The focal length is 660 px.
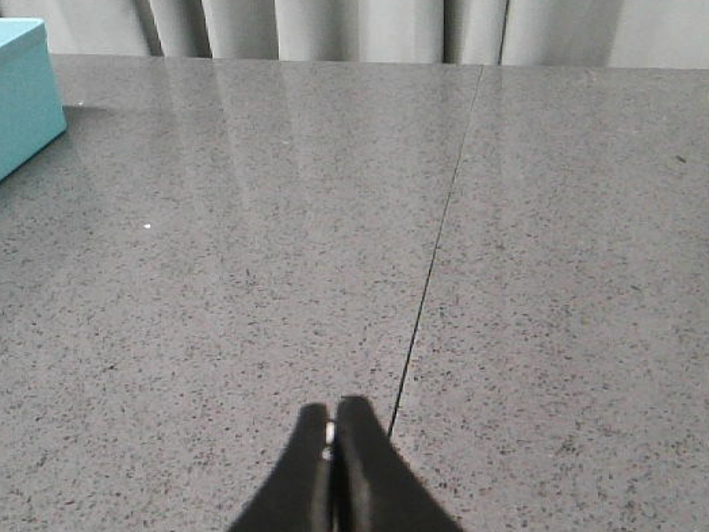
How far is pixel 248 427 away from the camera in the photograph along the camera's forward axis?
0.34 meters

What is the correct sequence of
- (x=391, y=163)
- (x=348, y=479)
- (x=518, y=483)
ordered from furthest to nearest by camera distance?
1. (x=391, y=163)
2. (x=518, y=483)
3. (x=348, y=479)

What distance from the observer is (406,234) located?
0.47m

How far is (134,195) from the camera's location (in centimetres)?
53.4

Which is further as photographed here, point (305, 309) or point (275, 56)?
point (275, 56)

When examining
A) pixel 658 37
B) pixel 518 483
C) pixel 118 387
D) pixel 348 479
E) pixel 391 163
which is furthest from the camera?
pixel 658 37

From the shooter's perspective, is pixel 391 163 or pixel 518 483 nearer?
pixel 518 483

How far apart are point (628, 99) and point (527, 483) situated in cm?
43.7

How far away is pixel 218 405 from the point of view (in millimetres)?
350

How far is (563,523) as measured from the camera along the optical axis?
0.29 metres

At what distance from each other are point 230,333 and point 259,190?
0.552 feet

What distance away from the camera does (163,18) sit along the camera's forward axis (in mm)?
767

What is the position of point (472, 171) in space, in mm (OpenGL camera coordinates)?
(94, 75, -532)

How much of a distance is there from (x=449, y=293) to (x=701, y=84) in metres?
0.39

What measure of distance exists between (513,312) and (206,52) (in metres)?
0.58

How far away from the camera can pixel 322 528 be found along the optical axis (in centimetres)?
7.6

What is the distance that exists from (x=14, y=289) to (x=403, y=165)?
0.999ft

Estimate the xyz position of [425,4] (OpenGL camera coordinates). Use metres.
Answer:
(0.072, 0.266, -0.686)

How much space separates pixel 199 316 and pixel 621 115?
411 mm

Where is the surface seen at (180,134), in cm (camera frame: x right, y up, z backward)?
(-16.3, 12.3, -62.1)

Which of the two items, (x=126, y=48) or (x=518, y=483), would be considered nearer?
(x=518, y=483)

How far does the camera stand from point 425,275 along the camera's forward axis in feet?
1.41

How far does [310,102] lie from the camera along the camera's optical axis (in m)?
0.66
